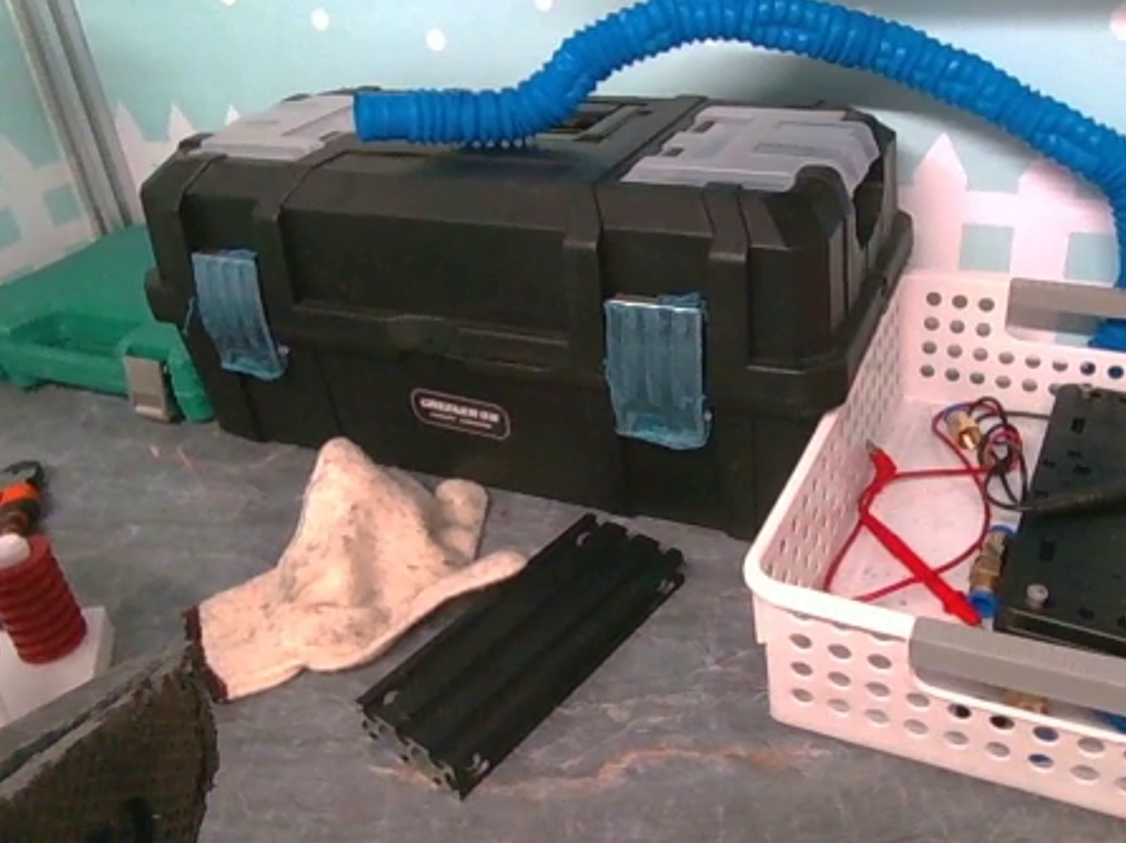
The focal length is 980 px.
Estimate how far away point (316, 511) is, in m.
0.463
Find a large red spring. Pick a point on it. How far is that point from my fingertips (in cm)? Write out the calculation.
Where the fingertips would meet: pixel (648, 697), depth ≈ 9.6 cm
Large red spring: pixel (31, 596), depth ≈ 39.9 cm
Forward = object depth - fingertip depth = 39.9 - 9.6 = 30.3 cm
Right of the fingertips ≈ -25.1 cm
Down from the fingertips ≈ 6.5 cm
Straight-line distance = sqrt(forward^2 + right^2 + down^2) = sqrt(30.3^2 + (-25.1)^2 + 6.5^2) = 39.9 cm
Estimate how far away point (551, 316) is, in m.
0.461
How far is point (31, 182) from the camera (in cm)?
77.3
